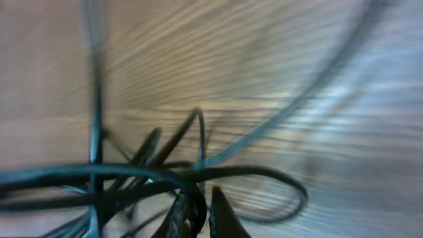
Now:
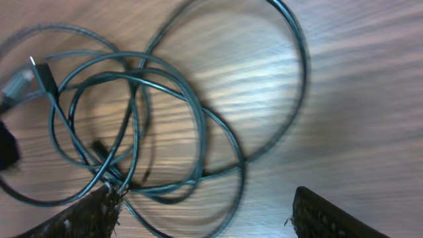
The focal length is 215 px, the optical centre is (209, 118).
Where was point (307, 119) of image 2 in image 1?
out of view
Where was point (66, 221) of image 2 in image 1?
on the gripper
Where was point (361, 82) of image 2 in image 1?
out of view
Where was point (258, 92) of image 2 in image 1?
out of view
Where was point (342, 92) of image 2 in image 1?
out of view
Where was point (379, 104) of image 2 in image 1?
out of view
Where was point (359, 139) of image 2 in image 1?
out of view
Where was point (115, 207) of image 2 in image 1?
on the gripper
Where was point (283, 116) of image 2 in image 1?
out of view
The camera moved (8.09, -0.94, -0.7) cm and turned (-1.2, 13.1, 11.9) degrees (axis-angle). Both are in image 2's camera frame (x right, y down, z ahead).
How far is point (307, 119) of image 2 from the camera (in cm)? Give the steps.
Same point in image 1: out of view, so can't triangulate
Depth by eye ≈ 15.3 cm
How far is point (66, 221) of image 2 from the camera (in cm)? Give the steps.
Same point in image 1: it moves with the camera, so can't triangulate
Depth by eye ≈ 6.2 cm
